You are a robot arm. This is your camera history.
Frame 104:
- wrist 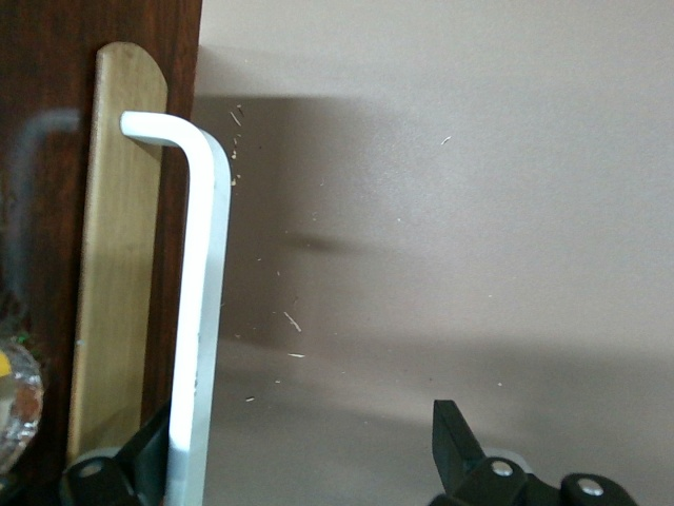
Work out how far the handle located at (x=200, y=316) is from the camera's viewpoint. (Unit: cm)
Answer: 11.4 centimetres or so.
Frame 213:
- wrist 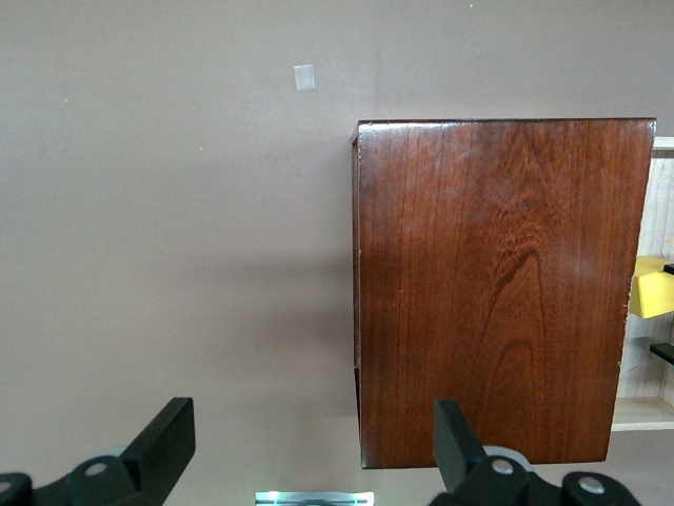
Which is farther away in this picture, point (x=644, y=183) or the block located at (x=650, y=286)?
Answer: The block located at (x=650, y=286) is farther.
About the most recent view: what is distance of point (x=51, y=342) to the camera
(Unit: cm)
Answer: I'd say 60.7 centimetres.
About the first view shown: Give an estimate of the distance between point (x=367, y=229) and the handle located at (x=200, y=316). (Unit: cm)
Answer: Estimated: 15.9 centimetres.
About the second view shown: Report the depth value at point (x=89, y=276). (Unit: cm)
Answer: Close to 58.5 centimetres.
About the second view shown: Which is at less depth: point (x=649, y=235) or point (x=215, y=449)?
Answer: Point (x=649, y=235) is closer to the camera.
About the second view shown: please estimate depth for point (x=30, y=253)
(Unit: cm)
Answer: Depth: 57.7 centimetres.
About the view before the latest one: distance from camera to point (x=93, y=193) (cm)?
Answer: Its depth is about 11.9 centimetres.
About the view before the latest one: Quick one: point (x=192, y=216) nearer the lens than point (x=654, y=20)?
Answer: Yes.
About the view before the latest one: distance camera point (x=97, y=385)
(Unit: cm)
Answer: 12.5 centimetres.
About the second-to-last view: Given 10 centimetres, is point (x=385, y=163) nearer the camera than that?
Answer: No.
